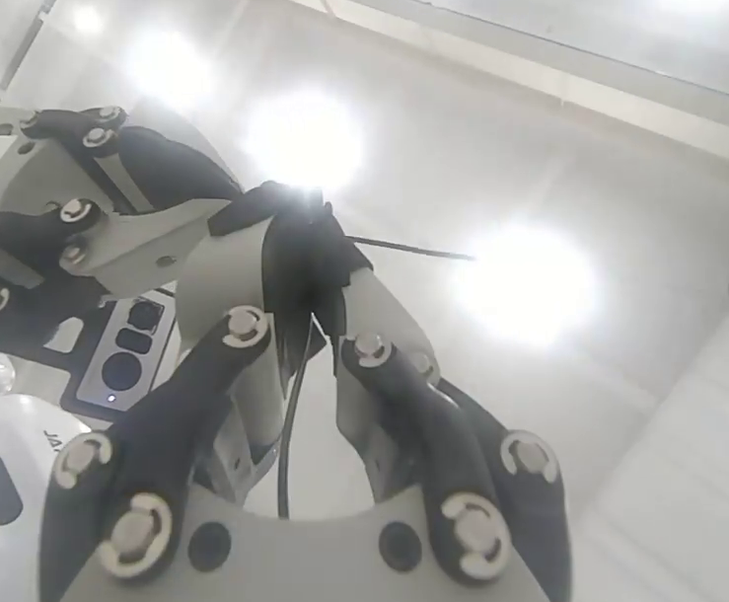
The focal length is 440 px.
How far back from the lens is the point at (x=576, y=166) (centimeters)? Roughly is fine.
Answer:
425 centimeters
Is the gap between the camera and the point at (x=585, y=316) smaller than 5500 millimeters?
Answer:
yes
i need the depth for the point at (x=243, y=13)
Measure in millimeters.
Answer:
4497 millimeters
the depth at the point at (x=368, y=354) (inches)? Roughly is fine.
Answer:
4 inches
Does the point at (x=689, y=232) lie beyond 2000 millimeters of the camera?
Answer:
yes
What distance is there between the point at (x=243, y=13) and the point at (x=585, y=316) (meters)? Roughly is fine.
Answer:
4.83 meters
